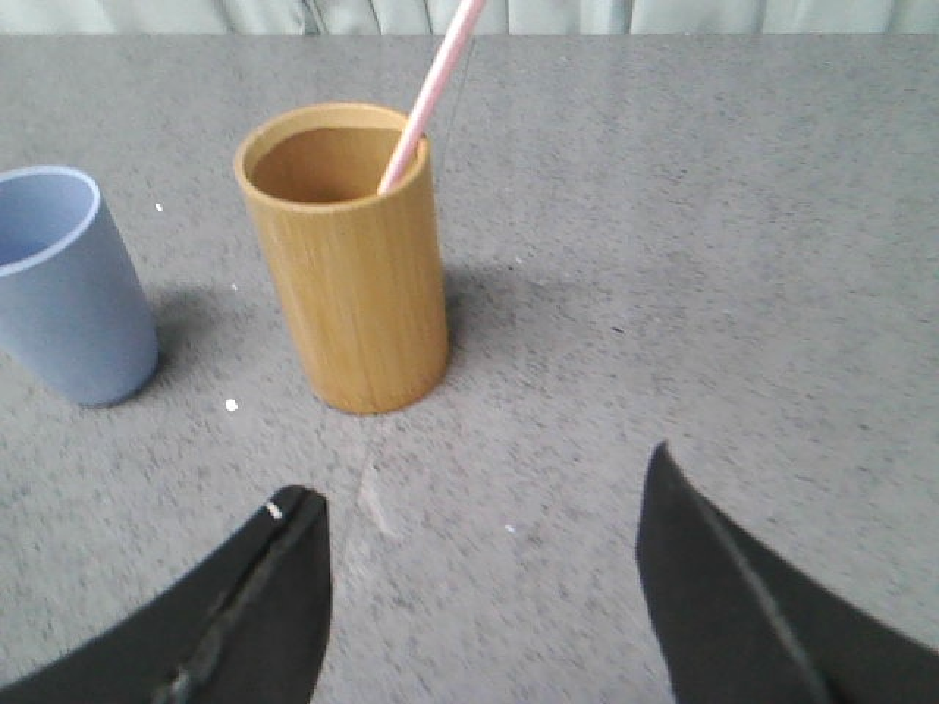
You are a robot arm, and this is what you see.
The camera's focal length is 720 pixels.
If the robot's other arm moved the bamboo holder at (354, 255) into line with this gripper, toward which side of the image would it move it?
right
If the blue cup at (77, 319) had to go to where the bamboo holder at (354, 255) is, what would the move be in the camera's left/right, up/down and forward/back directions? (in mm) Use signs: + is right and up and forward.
(133, 25, -41)
